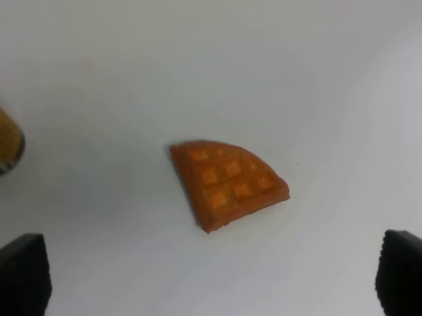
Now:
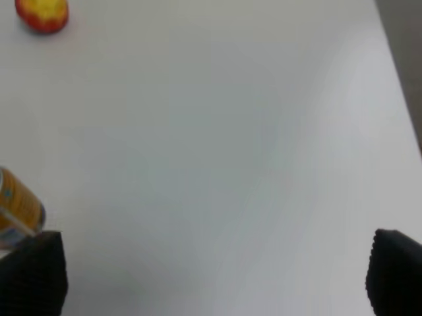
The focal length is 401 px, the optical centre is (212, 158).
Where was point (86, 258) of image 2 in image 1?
[66, 209]
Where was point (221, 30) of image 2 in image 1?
out of view
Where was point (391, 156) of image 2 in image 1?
out of view
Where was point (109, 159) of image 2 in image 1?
[114, 98]
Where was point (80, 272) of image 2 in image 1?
[57, 224]
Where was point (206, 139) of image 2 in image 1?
[230, 103]
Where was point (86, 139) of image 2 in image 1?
[92, 66]
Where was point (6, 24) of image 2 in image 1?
out of view
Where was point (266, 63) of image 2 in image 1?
[319, 27]
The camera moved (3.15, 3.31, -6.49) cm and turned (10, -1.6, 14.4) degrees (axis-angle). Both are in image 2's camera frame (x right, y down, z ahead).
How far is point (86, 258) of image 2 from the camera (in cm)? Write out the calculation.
Same point in image 1: (66, 209)
Lens distortion: small
Corrected for the turn = (66, 209) rotated by (-10, 1.6, -14.4) degrees = (99, 316)
Shift in y = 316 - 258 = 58 px
Pixels from centre = 316 - 158 = 158 px
Depth = (focal length * move down - pixels from centre * move ahead) / shift = (401 * 3.31 - 158 * (-6.49)) / 58 = (1327.31 - (-1025.42)) / 58 = 2352.73 / 58 = 40.6 cm
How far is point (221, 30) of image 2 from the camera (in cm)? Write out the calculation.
Same point in image 1: out of view, so can't triangulate
Depth by eye ~ 59.3 cm
